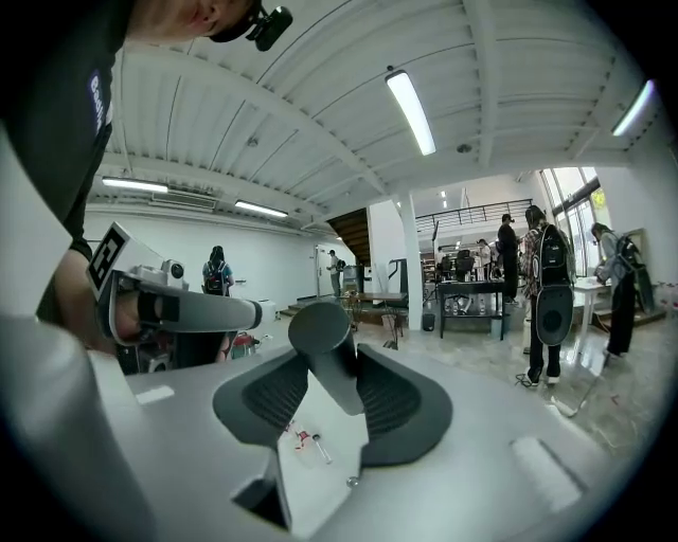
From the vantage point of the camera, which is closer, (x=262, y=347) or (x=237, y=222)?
(x=262, y=347)

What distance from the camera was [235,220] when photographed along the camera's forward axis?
11.612 ft

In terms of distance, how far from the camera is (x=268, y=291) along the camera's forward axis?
4536mm

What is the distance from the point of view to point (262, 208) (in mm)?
2973

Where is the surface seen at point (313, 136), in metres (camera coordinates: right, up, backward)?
(-0.291, 1.549, -1.561)

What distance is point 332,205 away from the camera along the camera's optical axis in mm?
3972

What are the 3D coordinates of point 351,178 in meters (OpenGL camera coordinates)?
(0.223, 1.499, -2.475)

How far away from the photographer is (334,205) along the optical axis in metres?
3.930

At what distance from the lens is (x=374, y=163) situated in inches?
94.08

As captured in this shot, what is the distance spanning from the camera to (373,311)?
3256 millimetres

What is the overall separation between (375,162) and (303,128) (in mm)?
1373

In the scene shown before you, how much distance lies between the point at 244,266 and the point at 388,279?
3.778 m

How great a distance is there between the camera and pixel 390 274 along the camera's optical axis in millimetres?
3559

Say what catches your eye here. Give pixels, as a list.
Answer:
- round dark handle (323, 344)

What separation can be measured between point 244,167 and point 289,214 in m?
1.885

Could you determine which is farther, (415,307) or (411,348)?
(415,307)

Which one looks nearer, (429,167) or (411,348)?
(411,348)

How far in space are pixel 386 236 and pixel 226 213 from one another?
427.2 centimetres
